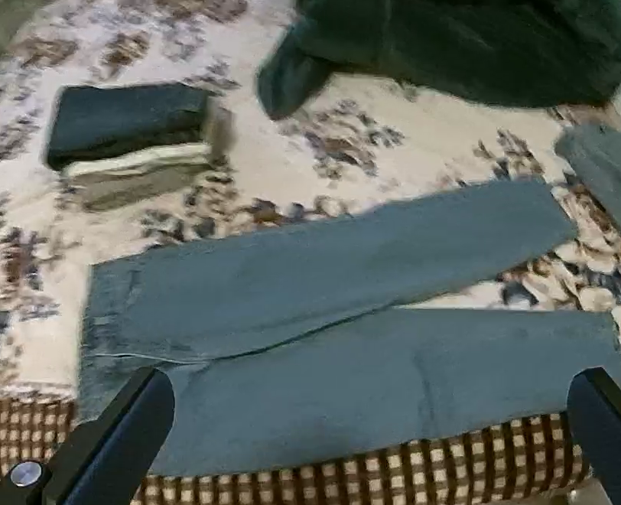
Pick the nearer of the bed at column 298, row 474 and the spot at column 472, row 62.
bed at column 298, row 474
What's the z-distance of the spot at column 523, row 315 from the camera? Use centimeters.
66.0
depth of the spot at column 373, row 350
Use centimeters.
66.3
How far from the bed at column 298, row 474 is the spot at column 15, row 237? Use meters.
0.747
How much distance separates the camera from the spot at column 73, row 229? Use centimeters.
85.6
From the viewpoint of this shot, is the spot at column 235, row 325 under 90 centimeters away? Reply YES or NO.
YES
